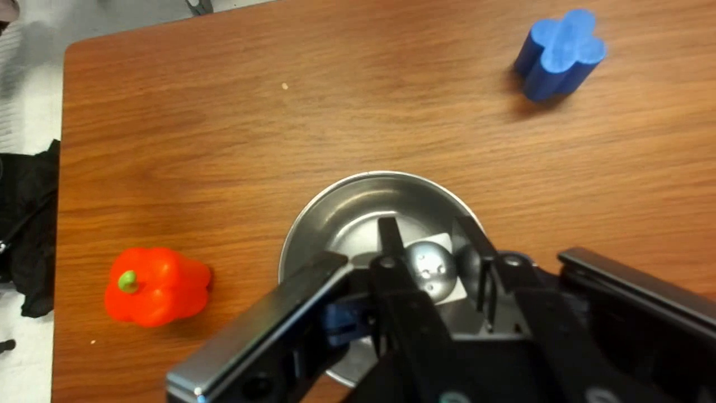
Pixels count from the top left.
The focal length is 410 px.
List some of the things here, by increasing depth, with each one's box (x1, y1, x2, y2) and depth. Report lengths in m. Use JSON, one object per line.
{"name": "silver ball", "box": [405, 241, 457, 302], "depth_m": 0.158}
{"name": "red bell pepper", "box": [105, 248, 211, 327], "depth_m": 0.239}
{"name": "blue flower-shaped block", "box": [515, 10, 606, 101], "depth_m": 0.240}
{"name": "metal bowl", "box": [279, 171, 474, 386], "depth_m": 0.272}
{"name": "black fabric bag", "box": [0, 141, 60, 317], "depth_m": 1.153}

